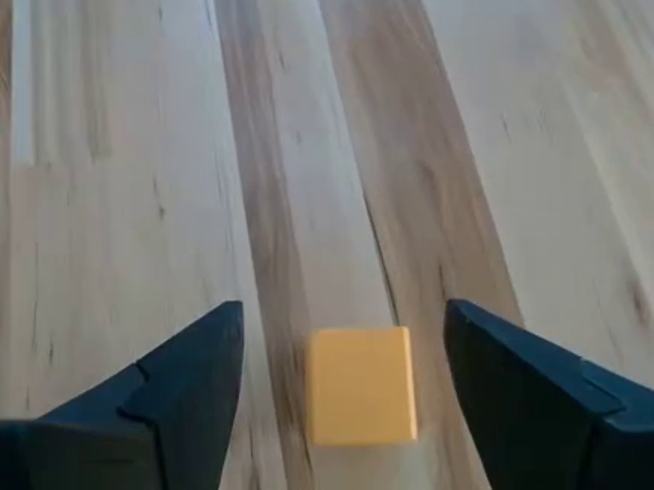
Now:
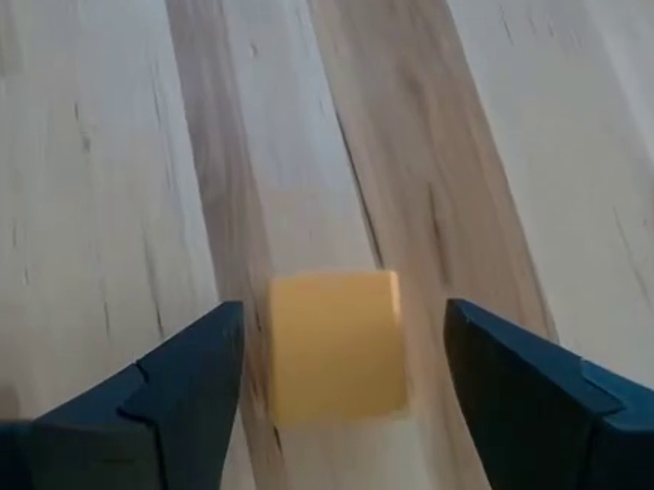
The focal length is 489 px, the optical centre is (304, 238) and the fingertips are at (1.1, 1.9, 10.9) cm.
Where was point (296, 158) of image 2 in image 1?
[330, 230]
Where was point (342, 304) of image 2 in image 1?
[366, 354]
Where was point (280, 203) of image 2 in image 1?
[317, 268]
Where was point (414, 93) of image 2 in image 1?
[427, 179]
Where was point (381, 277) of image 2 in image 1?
[396, 331]
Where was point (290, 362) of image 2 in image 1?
[324, 399]
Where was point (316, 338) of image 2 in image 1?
[345, 380]
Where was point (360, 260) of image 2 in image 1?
[381, 319]
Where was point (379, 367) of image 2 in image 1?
[393, 403]
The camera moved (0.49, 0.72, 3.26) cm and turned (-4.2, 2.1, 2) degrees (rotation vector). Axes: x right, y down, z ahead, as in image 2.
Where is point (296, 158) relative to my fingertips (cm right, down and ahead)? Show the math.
Same point in image 1: (330, 230)
Lens distortion: small
Without the rotation = (330, 230) rotated by (4.2, -2.1, -2) degrees = (311, 193)
Parallax in y = 193 - 158 = 35 px
Pixels from centre = 193 - 238 = -45 px
Depth = (focal length × move down - pixels from centre × move ahead) / parallax = (489 × 0.72 - (-45) × 3.26) / 35 = (352.08 - (-146.7)) / 35 = 498.78 / 35 = 14.3 cm
Right of the camera = (x - centre x) × depth / focal length = (296 - 304) × 14.3 / 489 = -0.2 cm
Down from the camera = (y - centre y) × depth / focal length = (158 - 238) × 14.3 / 489 = -2.3 cm
Offset = (right, down, depth) - fingertips = (-0.2, -2.3, 14.3) - (1.1, 1.9, 10.9) = (-1.3, -4.2, 3.4) cm
Between the fingers? no
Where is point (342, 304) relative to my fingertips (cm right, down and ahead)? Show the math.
Same point in image 1: (366, 354)
Lens distortion: small
Without the rotation = (366, 354) rotated by (4.2, -2.1, -2) degrees = (350, 314)
Parallax in y = 314 - 304 = 10 px
Pixels from centre = 314 - 238 = 76 px
Depth = (focal length × move down - pixels from centre × move ahead) / parallax = (489 × 0.72 - 76 × 3.26) / 10 = (352.08 - 247.76) / 10 = 104.32 / 10 = 10.4 cm
Right of the camera = (x - centre x) × depth / focal length = (342 - 304) × 10.4 / 489 = 0.8 cm
Down from the camera = (y - centre y) × depth / focal length = (304 - 238) × 10.4 / 489 = 1.4 cm
Offset = (right, down, depth) - fingertips = (0.8, 1.4, 10.4) - (1.1, 1.9, 10.9) = (-0.3, -0.5, -0.5) cm
Between the fingers? yes
